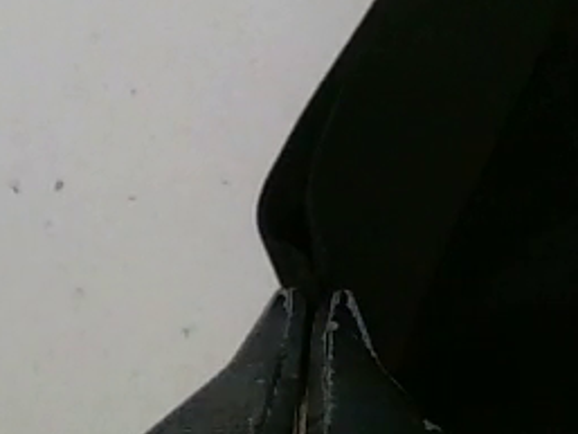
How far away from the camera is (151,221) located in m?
0.488

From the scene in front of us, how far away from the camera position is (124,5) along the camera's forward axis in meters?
0.566

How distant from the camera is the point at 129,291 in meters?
0.472

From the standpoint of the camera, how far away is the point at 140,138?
1.692 feet

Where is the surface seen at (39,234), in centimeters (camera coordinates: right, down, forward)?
(-13.7, 0.9, 50.1)

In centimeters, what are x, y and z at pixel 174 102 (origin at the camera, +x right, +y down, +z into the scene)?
(-6.7, -6.8, 52.2)

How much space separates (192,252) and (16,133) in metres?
0.145

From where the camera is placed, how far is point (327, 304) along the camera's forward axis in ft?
0.449

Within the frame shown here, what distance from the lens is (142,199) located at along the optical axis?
1.628 feet

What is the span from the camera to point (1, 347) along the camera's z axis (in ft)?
1.558

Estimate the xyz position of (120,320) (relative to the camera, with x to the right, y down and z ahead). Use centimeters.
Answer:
(-8.6, 5.3, 46.6)

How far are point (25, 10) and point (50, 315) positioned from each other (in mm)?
220

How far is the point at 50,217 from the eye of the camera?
50.4cm

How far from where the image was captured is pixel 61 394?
0.454 metres
